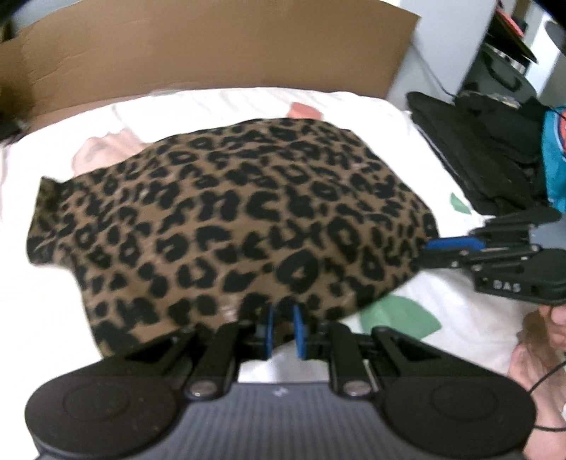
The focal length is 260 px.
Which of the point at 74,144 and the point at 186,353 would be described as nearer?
the point at 186,353

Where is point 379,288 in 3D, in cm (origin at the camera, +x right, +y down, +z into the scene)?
(7.1, 3.1, 17.4)

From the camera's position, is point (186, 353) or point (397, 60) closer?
point (186, 353)

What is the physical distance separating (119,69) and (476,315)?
25.78 inches

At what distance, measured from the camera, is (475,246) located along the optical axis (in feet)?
0.515

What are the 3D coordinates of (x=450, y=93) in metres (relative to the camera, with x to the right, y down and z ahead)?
(0.340, -0.306, 0.368)

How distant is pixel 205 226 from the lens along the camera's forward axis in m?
0.171

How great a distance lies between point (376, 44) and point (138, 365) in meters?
0.494

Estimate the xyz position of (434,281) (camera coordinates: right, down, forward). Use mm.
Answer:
(132, 31, 193)

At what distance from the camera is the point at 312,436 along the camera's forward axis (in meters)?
0.041

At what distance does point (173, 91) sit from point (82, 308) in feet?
1.137

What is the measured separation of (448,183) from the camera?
0.908 feet

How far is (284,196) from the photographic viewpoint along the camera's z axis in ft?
0.614

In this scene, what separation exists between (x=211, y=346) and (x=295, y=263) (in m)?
0.097

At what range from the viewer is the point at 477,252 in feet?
0.497

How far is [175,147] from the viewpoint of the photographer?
205 millimetres

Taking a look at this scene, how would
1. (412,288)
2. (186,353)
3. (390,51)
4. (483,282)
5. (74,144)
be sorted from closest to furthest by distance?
1. (186,353)
2. (483,282)
3. (412,288)
4. (74,144)
5. (390,51)

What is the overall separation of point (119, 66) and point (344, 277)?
21.35 inches

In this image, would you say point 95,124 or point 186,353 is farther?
point 95,124

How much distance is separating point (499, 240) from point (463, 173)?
177mm

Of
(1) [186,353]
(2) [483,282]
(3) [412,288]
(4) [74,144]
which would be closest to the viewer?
(1) [186,353]

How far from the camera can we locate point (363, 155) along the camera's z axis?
259mm

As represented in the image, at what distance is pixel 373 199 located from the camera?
0.218 meters
